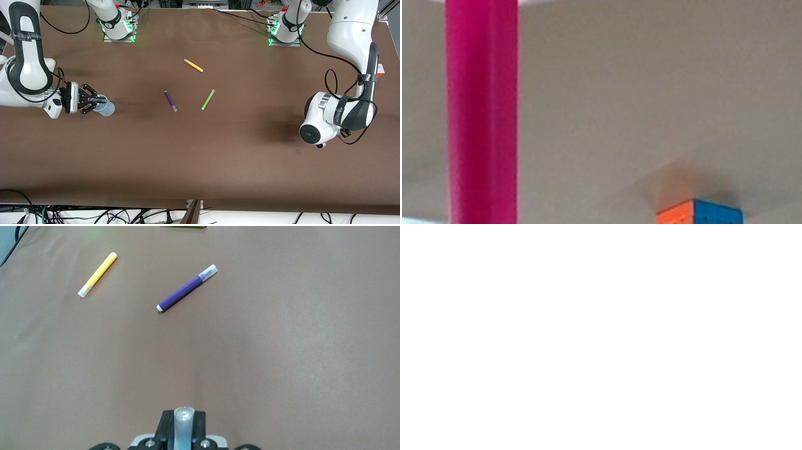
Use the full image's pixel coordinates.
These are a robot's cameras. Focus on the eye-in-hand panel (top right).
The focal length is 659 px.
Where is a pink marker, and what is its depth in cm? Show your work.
Position in the image: (484, 121)
Edges: (450, 175), (516, 175)
Apparent span = 516 - 450 = 66 px
Actual span ≈ 1.4 cm
Distance from the camera = focal length * actual span / apparent span = 659 * 1.4 / 66 = 14.0 cm
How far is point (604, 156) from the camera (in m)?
0.526
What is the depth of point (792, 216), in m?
0.621
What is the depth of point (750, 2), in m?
0.326
